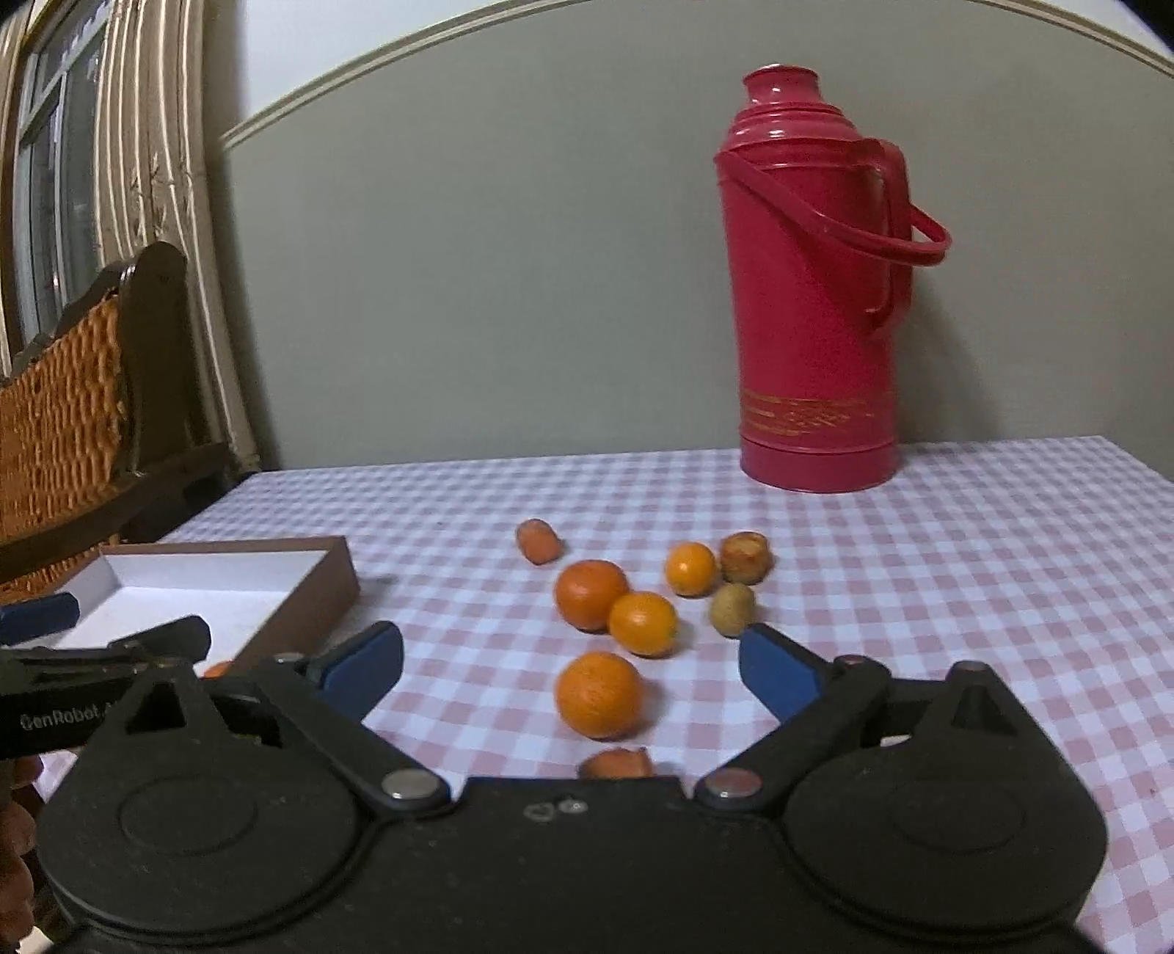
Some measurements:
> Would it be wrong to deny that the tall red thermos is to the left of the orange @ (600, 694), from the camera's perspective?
no
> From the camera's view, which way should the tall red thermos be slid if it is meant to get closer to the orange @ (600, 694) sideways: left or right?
left
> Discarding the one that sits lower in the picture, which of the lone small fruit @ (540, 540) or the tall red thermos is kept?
the tall red thermos
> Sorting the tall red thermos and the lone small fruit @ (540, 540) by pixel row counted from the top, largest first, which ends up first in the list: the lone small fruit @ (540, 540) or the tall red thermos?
the lone small fruit
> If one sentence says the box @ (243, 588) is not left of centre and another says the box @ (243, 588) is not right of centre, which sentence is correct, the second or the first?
the second
